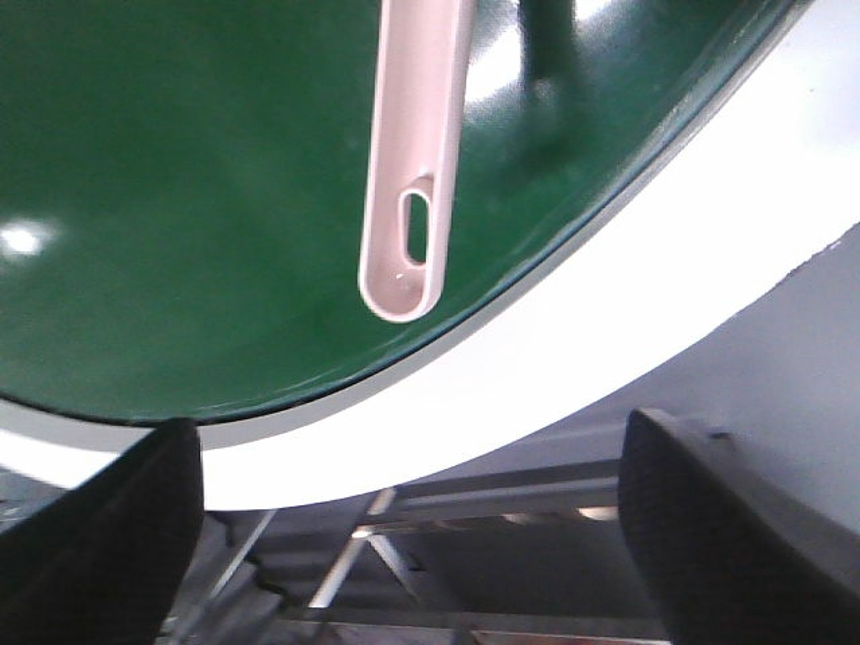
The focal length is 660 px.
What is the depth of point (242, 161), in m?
0.37
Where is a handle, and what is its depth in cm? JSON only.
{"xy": [425, 34], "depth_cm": 21.4}
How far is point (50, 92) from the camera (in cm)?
41.7
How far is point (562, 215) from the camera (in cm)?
30.3
